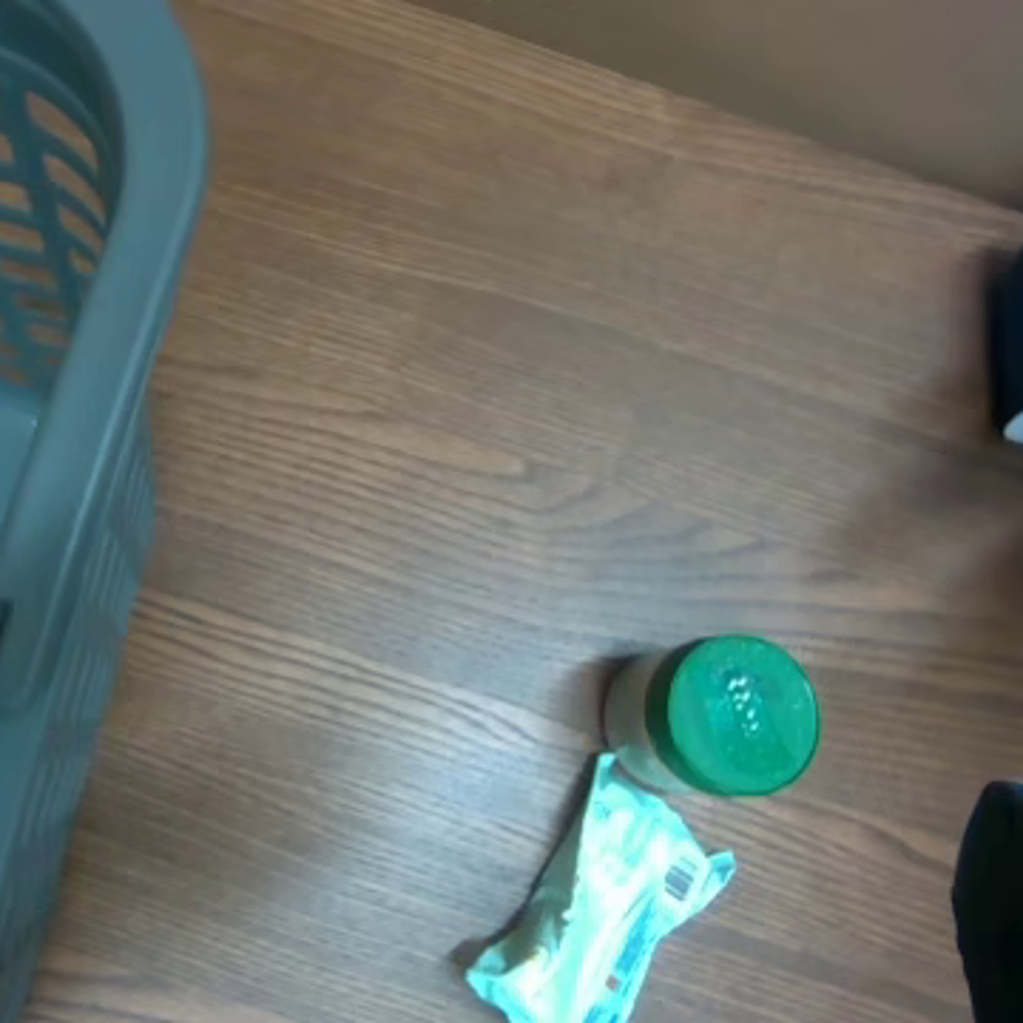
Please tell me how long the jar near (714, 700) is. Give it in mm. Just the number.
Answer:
97
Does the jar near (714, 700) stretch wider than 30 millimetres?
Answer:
Yep.
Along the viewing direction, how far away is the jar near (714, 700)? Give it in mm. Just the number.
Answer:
373
